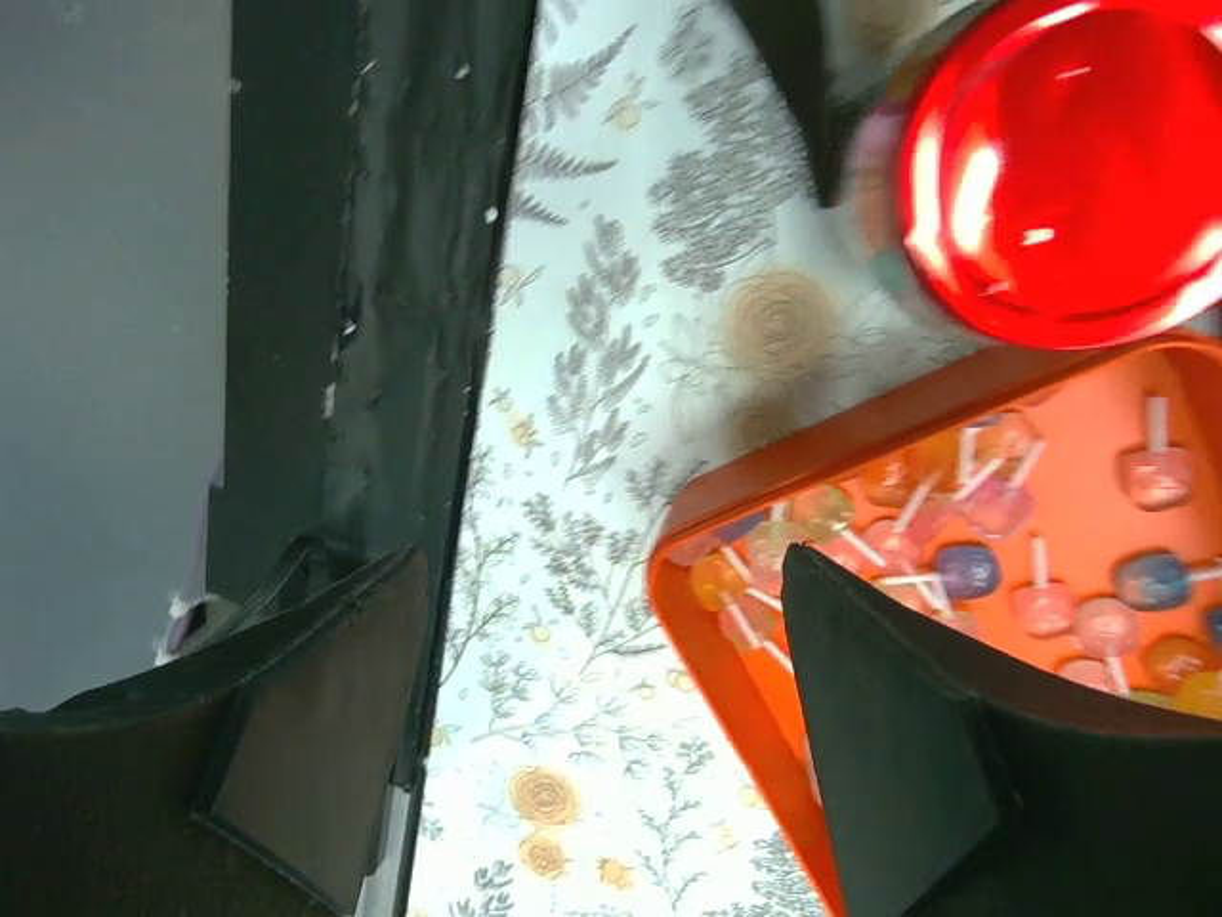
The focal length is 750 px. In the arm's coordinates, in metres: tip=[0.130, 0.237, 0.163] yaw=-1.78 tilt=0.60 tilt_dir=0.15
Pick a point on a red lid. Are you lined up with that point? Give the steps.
Red lid: at (1058, 186)
Going straight down, the gripper lands at: (702, 397)
Offset right in the picture ~ 0.075 m
Offset up in the picture ~ 0.070 m
Picture right, in the arm's axes = (cos(yaw), sin(yaw)) = (cos(-1.78), sin(-1.78)) = (-0.208, -0.978)
Picture up, in the arm's axes = (-sin(yaw), cos(yaw)) = (0.978, -0.208)
Move = offset right * picture right + offset up * picture up = 0.075 * (-0.208, -0.978) + 0.070 * (0.978, -0.208) = (0.053, -0.088) m
Target = tip + move = (0.130, 0.237) + (0.053, -0.088) = (0.183, 0.149) m
Length of the move = sqrt(0.053**2 + (-0.088)**2) = 0.103 m
Lined up (within 0.02 m)? 0.103 >= 0.02, so no
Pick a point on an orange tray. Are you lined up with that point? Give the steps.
Orange tray: at (1083, 400)
Going straight down, the gripper lands at: (702, 397)
Offset right in the picture ~ 0.131 m
Offset up in the picture ~ 0.007 m
Picture right, in the arm's axes = (cos(yaw), sin(yaw)) = (cos(-1.78), sin(-1.78)) = (-0.208, -0.978)
Picture up, in the arm's axes = (-sin(yaw), cos(yaw)) = (0.978, -0.208)
Move = offset right * picture right + offset up * picture up = 0.131 * (-0.208, -0.978) + 0.007 * (0.978, -0.208) = (-0.020, -0.130) m
Target = tip + move = (0.130, 0.237) + (-0.020, -0.130) = (0.110, 0.107) m
Length of the move = sqrt((-0.020)**2 + (-0.130)**2) = 0.132 m
Lined up (within 0.02 m)? 0.132 >= 0.02, so no
